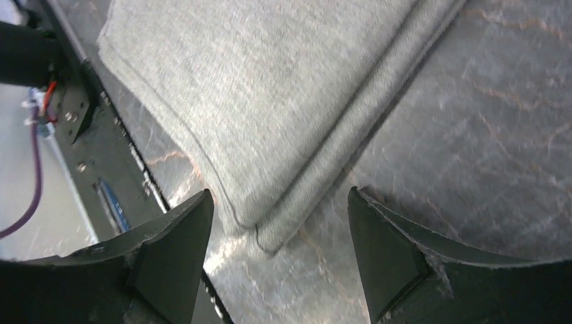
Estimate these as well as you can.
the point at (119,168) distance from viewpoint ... 276 millimetres
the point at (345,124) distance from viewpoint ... 153 millimetres
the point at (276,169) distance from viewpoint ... 178 millimetres
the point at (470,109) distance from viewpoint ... 123 millimetres
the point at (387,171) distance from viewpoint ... 143 millimetres
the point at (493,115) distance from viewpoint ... 119 millimetres
